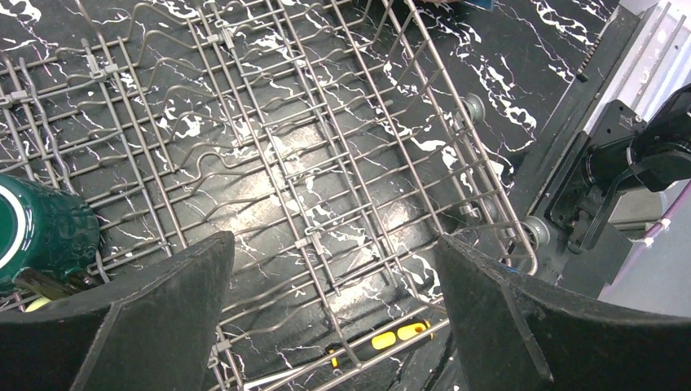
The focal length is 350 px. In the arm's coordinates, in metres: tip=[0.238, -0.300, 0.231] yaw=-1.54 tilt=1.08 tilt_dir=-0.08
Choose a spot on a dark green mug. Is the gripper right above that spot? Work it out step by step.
Dark green mug: pixel (49, 221)
Going straight down, the gripper lands at: (294, 255)
Gap right in the picture ≈ -0.178 m
Gap up in the picture ≈ 0.018 m
Picture right, in the arm's axes = (cos(yaw), sin(yaw)) = (cos(-1.54), sin(-1.54)) = (0.031, -1.000)
Picture up, in the arm's axes = (-sin(yaw), cos(yaw)) = (1.000, 0.031)
Move = gap right × picture right + gap up × picture up = -0.178 × (0.031, -1.000) + 0.018 × (1.000, 0.031) = (0.012, 0.179) m
Goal = tip + move = (0.238, -0.300) + (0.012, 0.179) = (0.250, -0.121) m
Distance to move = √(0.012² + 0.179²) = 0.179 m
Lined up (within 0.02 m)? 0.179 ≥ 0.02, so no
